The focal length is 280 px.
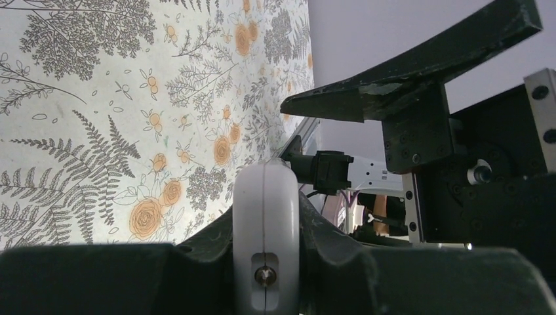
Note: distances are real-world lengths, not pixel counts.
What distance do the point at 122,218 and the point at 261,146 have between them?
29.4cm

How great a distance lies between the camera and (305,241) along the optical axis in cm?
8.3

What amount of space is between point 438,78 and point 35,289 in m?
0.17

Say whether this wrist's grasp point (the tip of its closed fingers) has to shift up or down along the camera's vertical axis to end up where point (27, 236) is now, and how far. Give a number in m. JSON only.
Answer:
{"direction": "down", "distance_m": 0.032}

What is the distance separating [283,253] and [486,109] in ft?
0.48

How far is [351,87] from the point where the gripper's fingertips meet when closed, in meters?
0.07

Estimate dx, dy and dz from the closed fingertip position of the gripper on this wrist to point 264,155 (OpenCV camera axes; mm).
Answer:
(-26, -27, 380)

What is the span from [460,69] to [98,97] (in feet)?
0.82

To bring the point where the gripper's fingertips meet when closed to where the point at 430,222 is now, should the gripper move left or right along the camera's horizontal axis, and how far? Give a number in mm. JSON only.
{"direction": "right", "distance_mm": 98}

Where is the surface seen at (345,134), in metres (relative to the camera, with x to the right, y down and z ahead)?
(0.208, -0.080, 0.885)

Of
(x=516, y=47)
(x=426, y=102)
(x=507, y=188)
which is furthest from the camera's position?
(x=516, y=47)

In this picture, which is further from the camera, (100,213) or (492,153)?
(100,213)

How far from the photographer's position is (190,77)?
324 mm

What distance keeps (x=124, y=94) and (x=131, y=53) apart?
0.04 m

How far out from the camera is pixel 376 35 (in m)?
0.70

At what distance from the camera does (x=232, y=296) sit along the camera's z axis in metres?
0.08

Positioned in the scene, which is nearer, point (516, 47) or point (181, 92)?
point (181, 92)

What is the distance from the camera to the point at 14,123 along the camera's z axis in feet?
0.58

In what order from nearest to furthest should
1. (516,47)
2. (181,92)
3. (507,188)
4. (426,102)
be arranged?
1. (507,188)
2. (426,102)
3. (181,92)
4. (516,47)

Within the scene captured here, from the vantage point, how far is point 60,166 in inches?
7.96

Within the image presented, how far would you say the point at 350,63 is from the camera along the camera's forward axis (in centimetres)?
76.2

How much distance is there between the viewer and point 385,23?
2.249 ft

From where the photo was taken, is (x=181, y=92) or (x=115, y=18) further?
(x=181, y=92)

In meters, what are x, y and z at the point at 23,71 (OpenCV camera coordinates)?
(-0.163, -0.057, 0.178)

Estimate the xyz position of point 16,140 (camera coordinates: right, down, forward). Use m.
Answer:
(-0.167, -0.013, 0.177)

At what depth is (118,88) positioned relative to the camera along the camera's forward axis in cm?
24.0

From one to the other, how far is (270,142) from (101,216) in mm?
353
